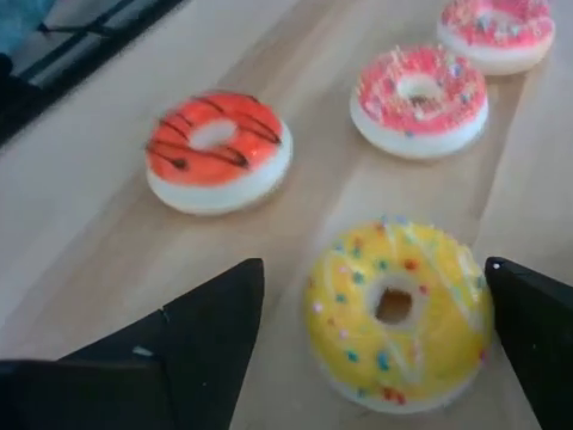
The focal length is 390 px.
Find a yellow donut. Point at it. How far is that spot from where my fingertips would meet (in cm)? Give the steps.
Where the fingertips would meet: at (384, 279), depth ≈ 10.9 cm
Yellow donut: at (398, 313), depth ≈ 9.7 cm
Forward = object depth − fingertip depth = 9.7 − 10.9 = -1.2 cm
Right of the fingertips ≈ 0.2 cm
Down from the fingertips ≈ 0.7 cm
Total distance = √(forward² + right² + down²) = √((-1.2)² + 0.2² + 0.7²) = 1.4 cm
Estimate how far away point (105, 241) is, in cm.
12.9
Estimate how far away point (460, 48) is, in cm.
15.7
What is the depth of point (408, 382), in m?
0.083
